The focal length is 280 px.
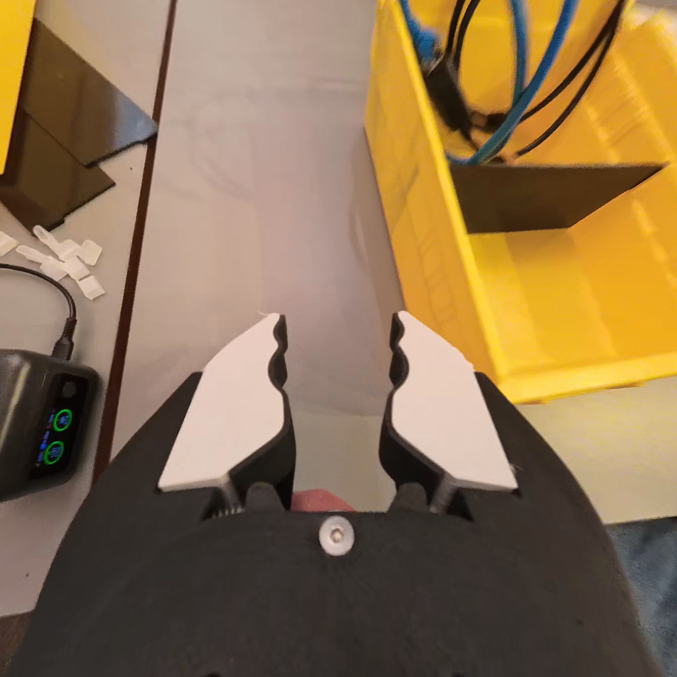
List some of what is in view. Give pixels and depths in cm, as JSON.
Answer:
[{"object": "yellow bin", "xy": [476, 293], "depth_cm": 12.9}, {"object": "small lit screen", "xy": [47, 421], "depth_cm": 15.8}]

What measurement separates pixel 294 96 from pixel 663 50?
290 mm

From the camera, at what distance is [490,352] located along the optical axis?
0.405 feet

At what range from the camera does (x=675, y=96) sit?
20.3cm

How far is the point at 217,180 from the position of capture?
24.3 centimetres

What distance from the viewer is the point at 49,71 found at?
25.8cm

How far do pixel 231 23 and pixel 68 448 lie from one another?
0.416 m

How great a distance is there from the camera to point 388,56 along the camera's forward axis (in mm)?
190

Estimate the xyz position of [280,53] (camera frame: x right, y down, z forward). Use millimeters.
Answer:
(-60, -295, 293)

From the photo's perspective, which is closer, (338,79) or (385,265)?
(385,265)

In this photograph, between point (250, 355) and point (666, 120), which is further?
point (666, 120)

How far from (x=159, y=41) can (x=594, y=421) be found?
1.759 feet

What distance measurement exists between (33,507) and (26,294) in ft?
0.478

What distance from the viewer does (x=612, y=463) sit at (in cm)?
22.4

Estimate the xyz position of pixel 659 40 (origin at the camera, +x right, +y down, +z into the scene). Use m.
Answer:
(0.236, -0.219, 0.208)

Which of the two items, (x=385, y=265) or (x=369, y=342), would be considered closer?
(x=369, y=342)

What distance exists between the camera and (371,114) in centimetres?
25.0

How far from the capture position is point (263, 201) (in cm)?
24.4
